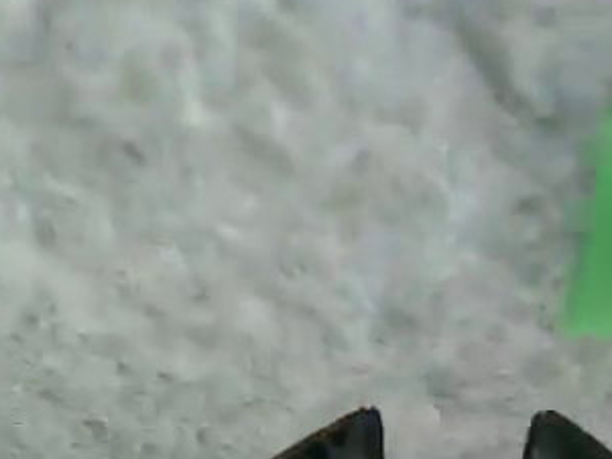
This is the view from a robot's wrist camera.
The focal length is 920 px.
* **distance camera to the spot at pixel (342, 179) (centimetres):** 14.5
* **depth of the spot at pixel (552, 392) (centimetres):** 16.0
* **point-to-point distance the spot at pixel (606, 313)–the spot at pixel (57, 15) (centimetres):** 9.1
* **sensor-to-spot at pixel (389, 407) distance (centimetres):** 17.3
